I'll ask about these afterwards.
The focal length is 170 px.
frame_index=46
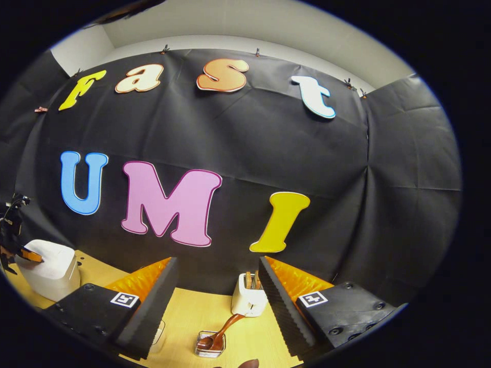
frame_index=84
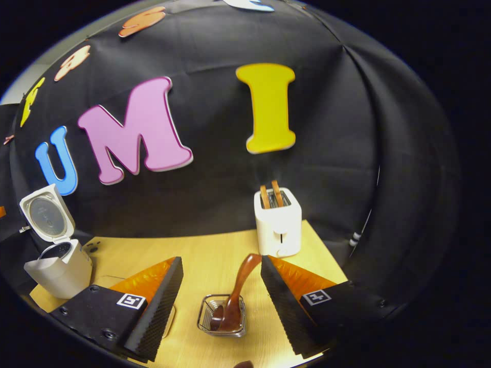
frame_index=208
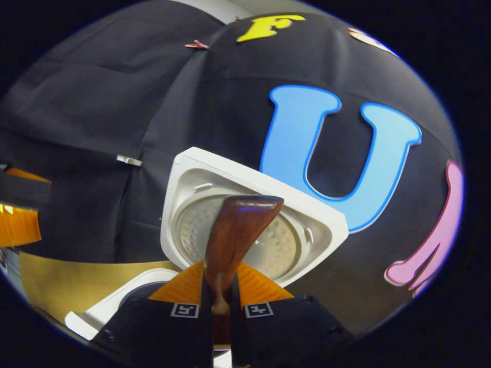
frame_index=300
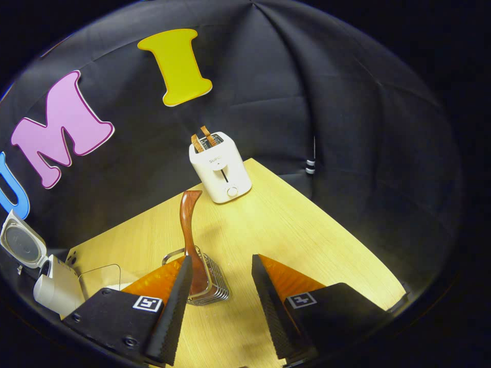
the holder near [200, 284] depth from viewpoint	163 millimeters.
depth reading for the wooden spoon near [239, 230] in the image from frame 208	81 millimeters.
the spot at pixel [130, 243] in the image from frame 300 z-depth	410 millimeters.
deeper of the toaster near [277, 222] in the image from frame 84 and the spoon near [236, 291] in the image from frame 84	The toaster.
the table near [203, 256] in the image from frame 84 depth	489 millimeters.
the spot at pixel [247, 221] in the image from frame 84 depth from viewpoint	615 millimeters.
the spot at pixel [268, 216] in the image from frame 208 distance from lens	81 millimeters.
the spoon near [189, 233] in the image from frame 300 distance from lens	213 millimeters.
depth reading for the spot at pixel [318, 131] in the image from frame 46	581 millimeters.
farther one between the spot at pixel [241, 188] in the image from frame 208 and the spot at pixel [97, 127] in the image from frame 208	The spot at pixel [97, 127] in the image from frame 208.
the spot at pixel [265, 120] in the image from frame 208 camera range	353 millimeters.
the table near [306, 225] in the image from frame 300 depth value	295 millimeters.
